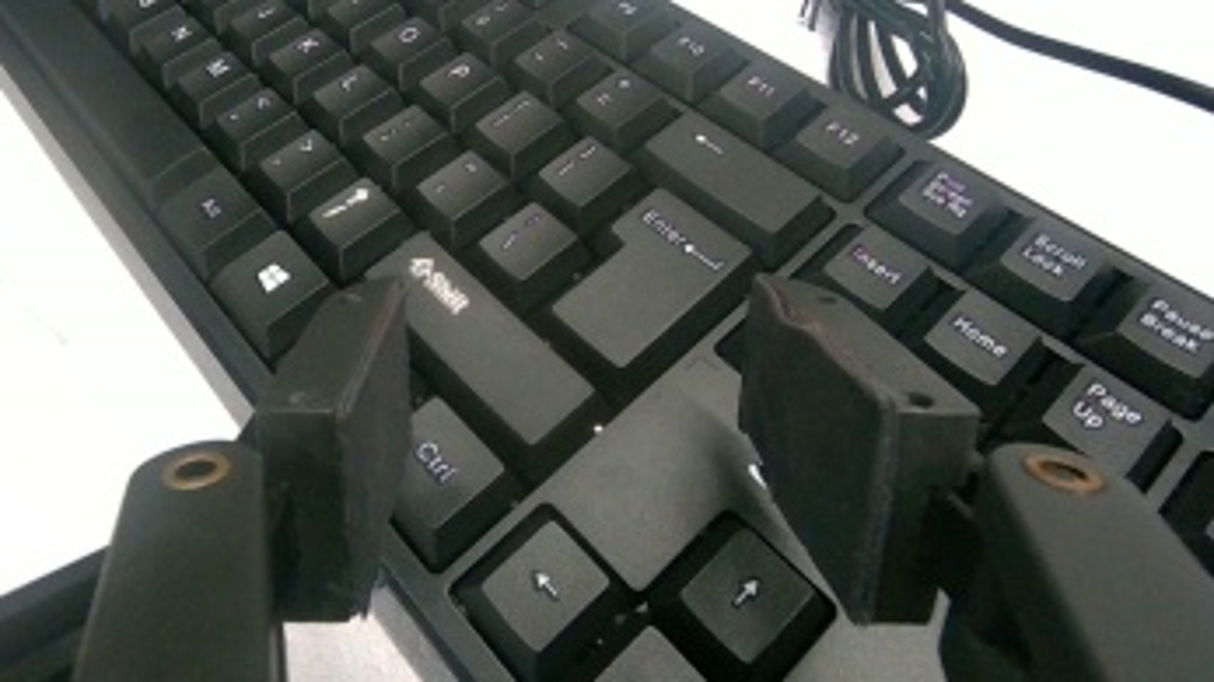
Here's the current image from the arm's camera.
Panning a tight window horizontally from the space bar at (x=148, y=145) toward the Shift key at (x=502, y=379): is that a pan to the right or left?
right

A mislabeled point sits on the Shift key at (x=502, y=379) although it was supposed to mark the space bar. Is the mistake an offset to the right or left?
right

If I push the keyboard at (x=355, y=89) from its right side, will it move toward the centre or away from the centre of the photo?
away from the centre

